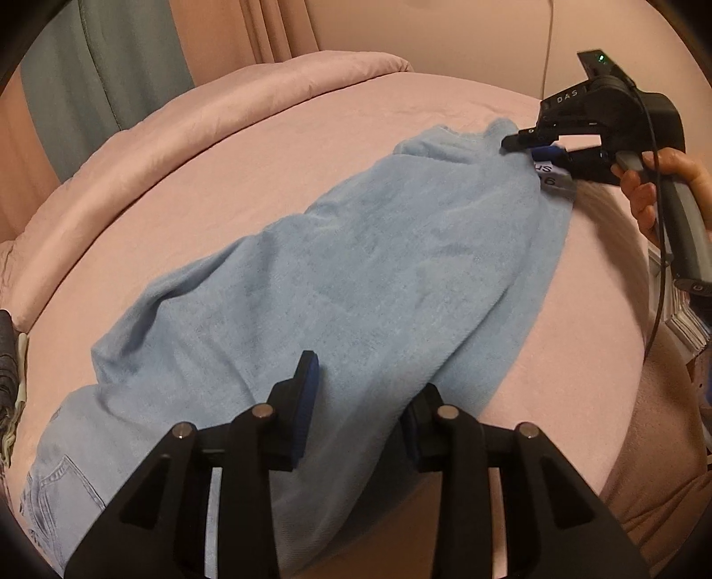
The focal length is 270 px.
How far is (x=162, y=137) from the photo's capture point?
36.5 cm

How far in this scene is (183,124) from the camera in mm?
378

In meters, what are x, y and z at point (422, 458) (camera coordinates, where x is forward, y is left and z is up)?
(0.065, -0.019, -0.047)

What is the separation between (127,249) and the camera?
0.896 ft

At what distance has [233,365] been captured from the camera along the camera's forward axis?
0.426ft

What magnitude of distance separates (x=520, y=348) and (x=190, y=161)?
1.861 ft

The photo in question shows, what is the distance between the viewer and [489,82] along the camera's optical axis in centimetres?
71.2

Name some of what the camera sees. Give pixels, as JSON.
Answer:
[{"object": "pink bed", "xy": [276, 147]}, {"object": "light-blue pants", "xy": [337, 285]}]

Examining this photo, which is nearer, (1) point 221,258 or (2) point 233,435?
(2) point 233,435

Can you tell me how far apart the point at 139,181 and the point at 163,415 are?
462 mm

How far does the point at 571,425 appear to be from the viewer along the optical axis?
8.8 centimetres

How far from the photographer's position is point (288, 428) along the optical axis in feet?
0.23

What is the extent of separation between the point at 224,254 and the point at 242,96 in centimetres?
46.1

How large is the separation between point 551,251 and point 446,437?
0.456 ft

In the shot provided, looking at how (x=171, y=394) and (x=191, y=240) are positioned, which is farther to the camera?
(x=191, y=240)

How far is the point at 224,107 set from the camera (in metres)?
0.41

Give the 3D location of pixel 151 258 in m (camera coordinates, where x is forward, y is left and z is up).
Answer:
(0.246, 0.236, 0.038)
